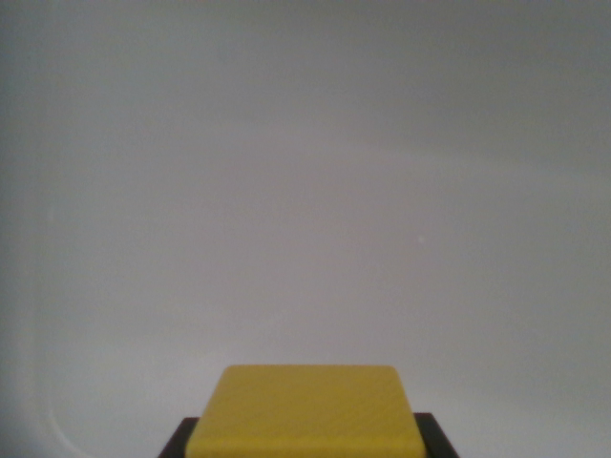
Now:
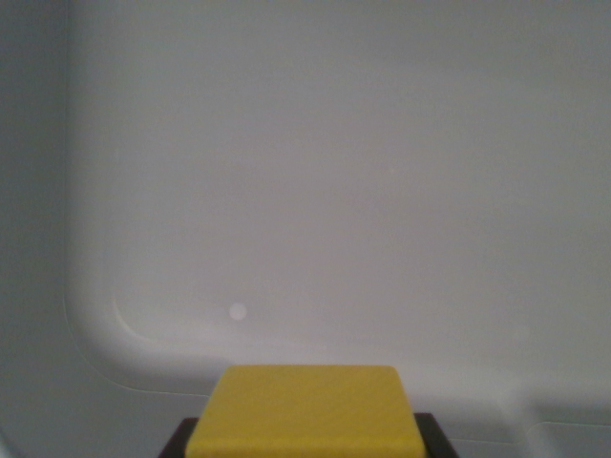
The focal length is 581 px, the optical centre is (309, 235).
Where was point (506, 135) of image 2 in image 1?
[580, 191]
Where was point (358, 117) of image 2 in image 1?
[375, 166]
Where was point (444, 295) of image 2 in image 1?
[492, 407]
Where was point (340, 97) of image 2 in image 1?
[350, 138]
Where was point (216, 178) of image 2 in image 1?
[182, 246]
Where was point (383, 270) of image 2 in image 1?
[408, 372]
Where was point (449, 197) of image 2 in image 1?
[499, 275]
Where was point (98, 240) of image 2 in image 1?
[24, 328]
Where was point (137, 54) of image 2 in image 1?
[75, 79]
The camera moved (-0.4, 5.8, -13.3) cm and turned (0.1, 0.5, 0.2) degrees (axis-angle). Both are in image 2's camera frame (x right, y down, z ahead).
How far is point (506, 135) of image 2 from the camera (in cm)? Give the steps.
Match in image 1: (580, 191)
Lens distortion: small
Corrected for the turn = (580, 191) rotated by (-0.1, -0.5, -0.2) degrees = (574, 191)
Disparity in x = 574 - 506 = 68 px
Pixels from centre = 574 - 309 = 265 px
Depth = (focal length * move right - pixels from centre * move ahead) / disparity = (581 * (-0.4) - 265 * (-13.3)) / 68 = (-232.4 - (-3524.5)) / 68 = 3292.1 / 68 = 48.4 cm
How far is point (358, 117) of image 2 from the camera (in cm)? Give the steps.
Match in image 1: (375, 166)
Lens distortion: small
Corrected for the turn = (375, 166) rotated by (-0.1, -0.5, -0.2) degrees = (370, 167)
Disparity in y = 167 - 117 = 50 px
Pixels from centre = 167 - 235 = -68 px
Depth = (focal length * move down - pixels from centre * move ahead) / disparity = (581 * 5.8 - (-68) * (-13.3)) / 50 = (3369.8 - 904.4) / 50 = 2465.4 / 50 = 49.3 cm
